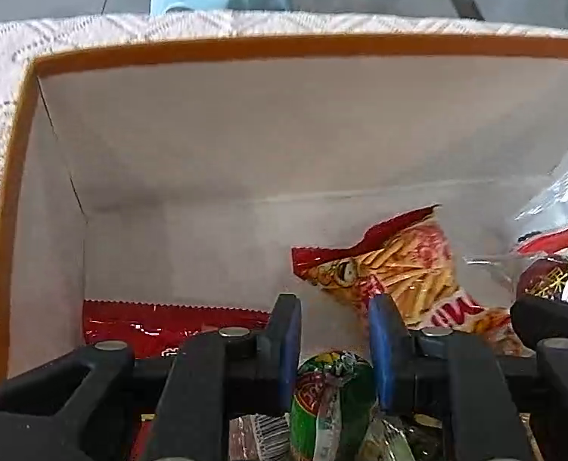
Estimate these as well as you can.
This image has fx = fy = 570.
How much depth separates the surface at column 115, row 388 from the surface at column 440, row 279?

15.0 cm

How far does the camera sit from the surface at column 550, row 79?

26.3 cm

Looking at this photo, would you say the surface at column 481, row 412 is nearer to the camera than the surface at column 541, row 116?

yes

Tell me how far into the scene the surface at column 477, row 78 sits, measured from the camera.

25.6 cm

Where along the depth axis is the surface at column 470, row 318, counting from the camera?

22.7 cm

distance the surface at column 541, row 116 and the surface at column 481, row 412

25.8 cm

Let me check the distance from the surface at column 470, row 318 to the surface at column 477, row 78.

11.6 cm

